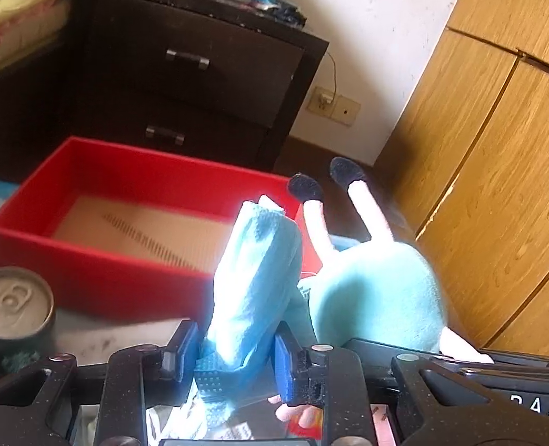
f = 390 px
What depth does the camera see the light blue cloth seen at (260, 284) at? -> Somewhere near 12.4 centimetres.
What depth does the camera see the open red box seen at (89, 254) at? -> Somewhere near 26.0 centimetres.
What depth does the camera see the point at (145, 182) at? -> Somewhere near 42.7 centimetres.
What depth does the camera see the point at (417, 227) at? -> Somewhere near 108.6 centimetres.
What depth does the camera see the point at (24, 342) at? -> Somewhere near 17.5 centimetres.
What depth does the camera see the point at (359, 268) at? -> Somewhere near 18.2 centimetres.
